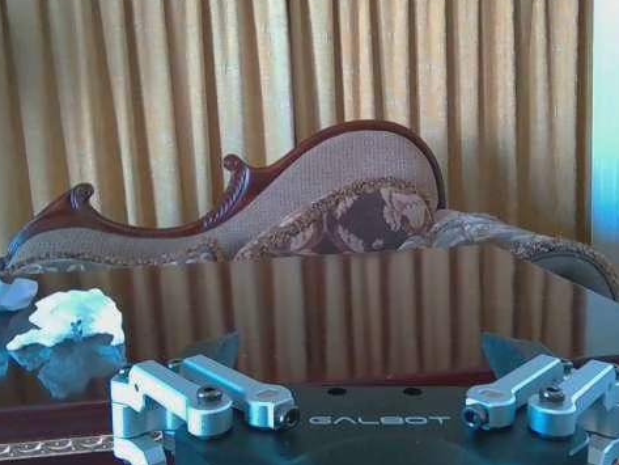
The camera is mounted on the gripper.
**Tell me how far it is between the tabletop near (382, 300) and the spot at (178, 54). Measure in centimeters. Return JSON.**
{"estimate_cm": 216}

**Determine whether the tabletop near (382, 300) is positioned at a distance of less than 100 centimetres from the camera. Return JSON.**
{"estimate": true}

**How far is the spot at (200, 84) from me, looking through this camera? Measure in centimeters. Return JSON.**
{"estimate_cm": 241}

**Next, the distance between the spot at (279, 68) and the spot at (206, 193). Measure in centimeters. Return JSON.**
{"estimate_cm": 68}

**Does the spot at (206, 193) fall at a range of less than 400 centimetres from the camera? Return JSON.**
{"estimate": true}

**Could you estimate how far the spot at (216, 127) is from the camera? Measure in centimeters. Return JSON.**
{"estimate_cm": 247}

**How far back from the lens is the spot at (215, 66)? Measure in centimeters. Return JSON.**
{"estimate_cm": 242}

**In this picture, how far from the camera is the spot at (178, 54)? Measure in centimeters. Return JSON.**
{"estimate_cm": 240}

